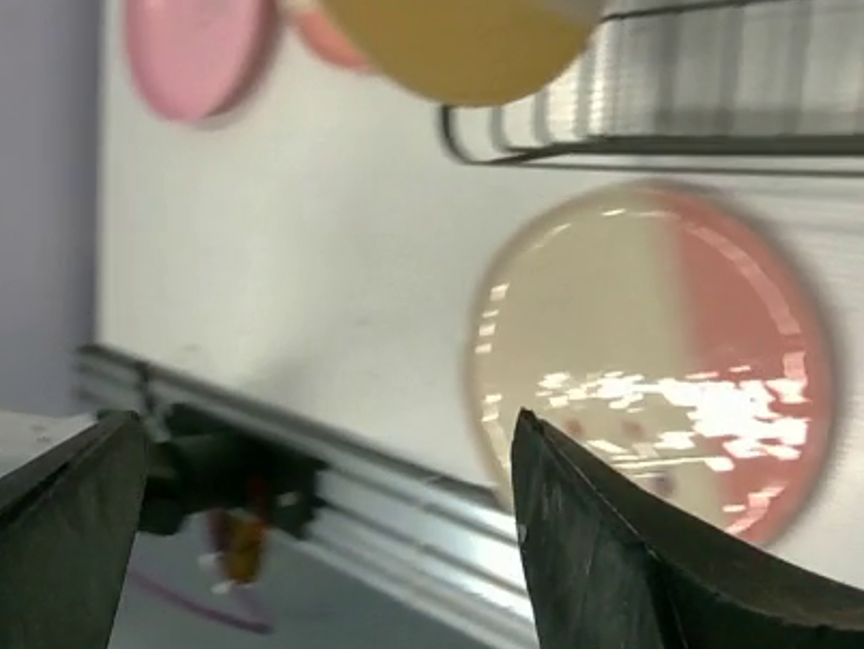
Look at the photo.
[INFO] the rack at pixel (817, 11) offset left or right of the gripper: right: 212 millimetres
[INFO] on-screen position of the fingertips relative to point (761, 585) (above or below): above
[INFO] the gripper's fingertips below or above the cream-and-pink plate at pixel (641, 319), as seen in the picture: below
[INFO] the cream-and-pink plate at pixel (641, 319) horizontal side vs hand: right
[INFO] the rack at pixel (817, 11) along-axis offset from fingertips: 273 millimetres
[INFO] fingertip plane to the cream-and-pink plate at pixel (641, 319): 212 millimetres
